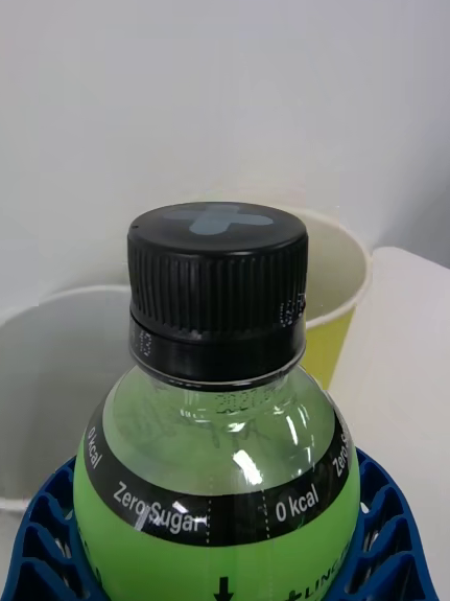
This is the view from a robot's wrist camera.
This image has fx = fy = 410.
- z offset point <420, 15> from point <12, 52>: 0.25 meters
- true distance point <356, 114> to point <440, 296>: 0.35 meters
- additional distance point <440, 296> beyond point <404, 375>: 0.13 meters
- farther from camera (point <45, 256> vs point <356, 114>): Point <356, 114>
